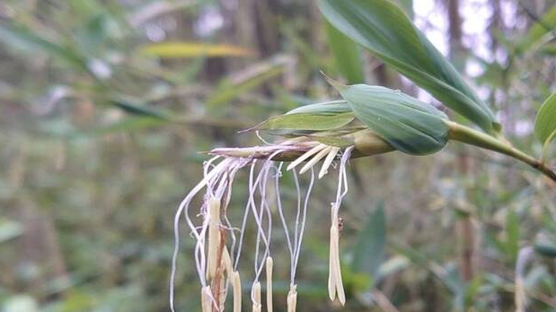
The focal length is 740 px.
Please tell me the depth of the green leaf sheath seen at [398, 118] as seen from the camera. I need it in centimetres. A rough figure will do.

9 centimetres

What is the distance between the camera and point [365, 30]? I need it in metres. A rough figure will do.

0.10 metres

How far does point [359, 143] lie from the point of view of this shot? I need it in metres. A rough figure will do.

0.09 metres

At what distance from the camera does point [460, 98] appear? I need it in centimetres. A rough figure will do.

10 centimetres

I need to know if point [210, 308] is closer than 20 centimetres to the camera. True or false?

true

